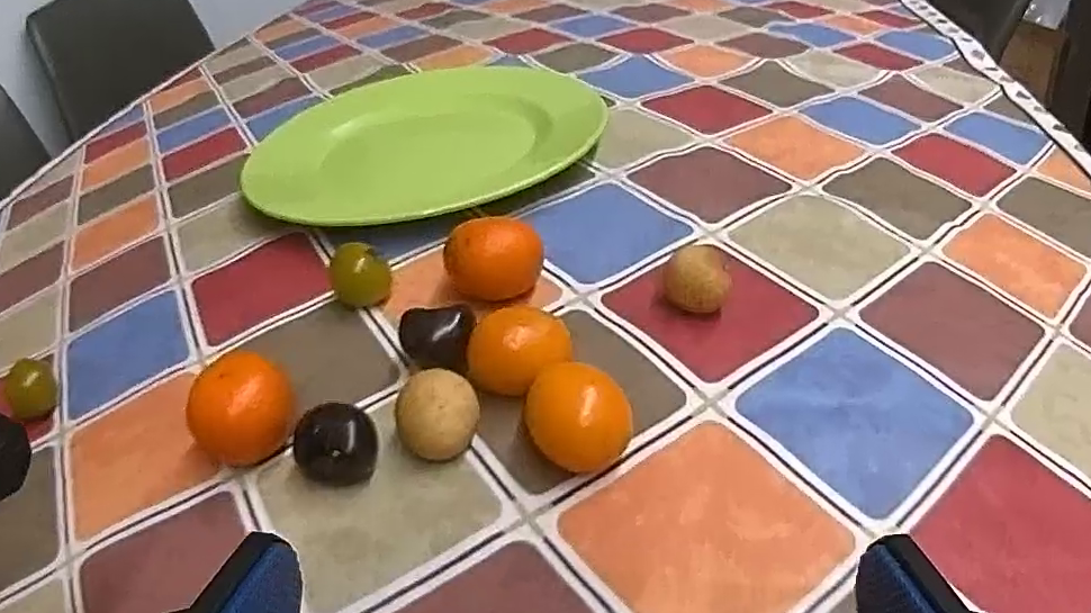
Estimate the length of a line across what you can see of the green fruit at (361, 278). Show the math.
Physical size ≈ 2.9 cm
Opposite edges: (355, 242), (366, 309)
Apparent size = √((366 - 355)² + (309 - 242)²) = 68 px
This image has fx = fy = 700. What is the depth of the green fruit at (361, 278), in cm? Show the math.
Depth = focal length · physical size / apparent size = 700 · 2.9 / 68 = 29.9 cm
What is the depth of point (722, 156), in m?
0.38
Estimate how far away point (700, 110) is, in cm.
43.9
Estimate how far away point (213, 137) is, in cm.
48.5
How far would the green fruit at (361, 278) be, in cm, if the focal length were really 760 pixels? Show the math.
Depth = focal length · physical size / apparent size = 760 · 2.9 / 68 = 32.4 cm
